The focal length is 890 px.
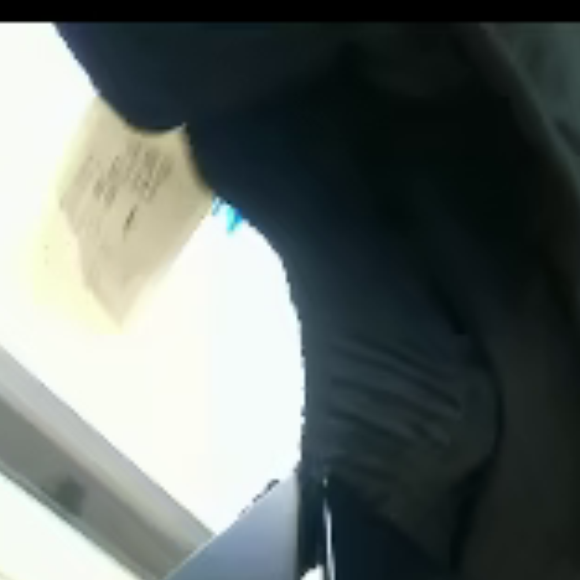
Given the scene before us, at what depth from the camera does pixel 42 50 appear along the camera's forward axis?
0.897ft

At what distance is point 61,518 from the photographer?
0.317 m

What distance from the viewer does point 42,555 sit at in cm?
31.6

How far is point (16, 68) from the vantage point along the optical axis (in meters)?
0.272

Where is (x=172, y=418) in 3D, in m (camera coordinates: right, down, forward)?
(-0.044, 0.048, 0.331)

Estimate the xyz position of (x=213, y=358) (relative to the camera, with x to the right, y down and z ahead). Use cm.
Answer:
(-2.8, 2.6, 33.3)

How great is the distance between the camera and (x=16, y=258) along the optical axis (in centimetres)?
28.8

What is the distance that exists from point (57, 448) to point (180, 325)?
61 millimetres

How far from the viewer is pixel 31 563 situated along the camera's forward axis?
0.315 metres

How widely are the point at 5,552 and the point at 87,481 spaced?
1.45 inches

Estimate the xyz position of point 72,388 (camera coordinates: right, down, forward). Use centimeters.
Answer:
(-7.5, 3.4, 30.9)

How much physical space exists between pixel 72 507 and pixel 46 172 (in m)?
0.120

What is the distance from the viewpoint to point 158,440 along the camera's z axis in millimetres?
329

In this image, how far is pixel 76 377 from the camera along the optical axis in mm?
308

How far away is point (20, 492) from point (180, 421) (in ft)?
0.203

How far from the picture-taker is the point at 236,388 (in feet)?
1.118
